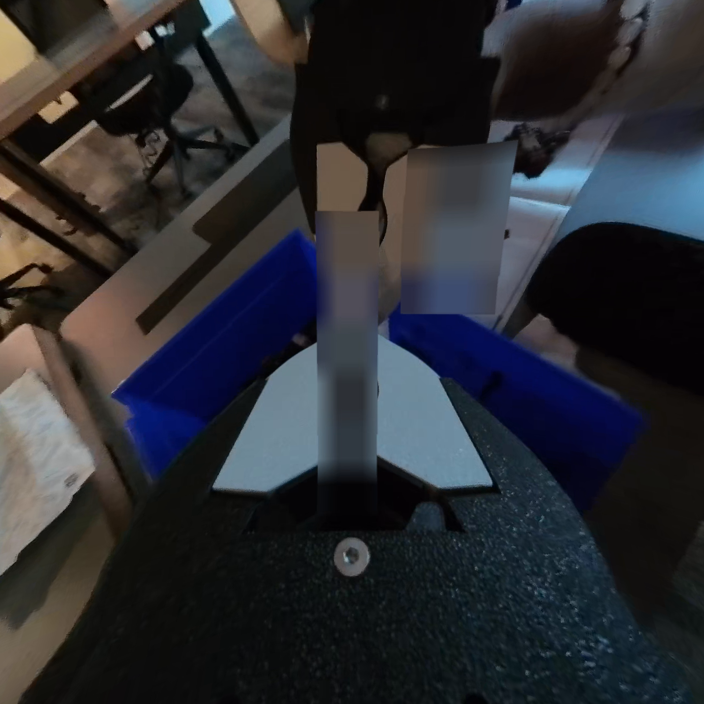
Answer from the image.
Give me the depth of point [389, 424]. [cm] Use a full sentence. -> Point [389, 424] sits 8.0 cm from the camera.
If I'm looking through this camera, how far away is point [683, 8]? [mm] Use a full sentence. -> The distance between the lens and point [683, 8] is 148 mm.
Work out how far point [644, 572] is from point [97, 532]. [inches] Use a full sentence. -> A straight line from point [644, 572] to point [97, 532] would be 16.7 in long.
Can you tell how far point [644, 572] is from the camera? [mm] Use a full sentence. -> The estimated depth of point [644, 572] from the camera is 188 mm.
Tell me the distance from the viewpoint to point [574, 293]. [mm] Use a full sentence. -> Measured from the camera, point [574, 293] is 262 mm away.
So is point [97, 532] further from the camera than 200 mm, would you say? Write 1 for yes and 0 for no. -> 1
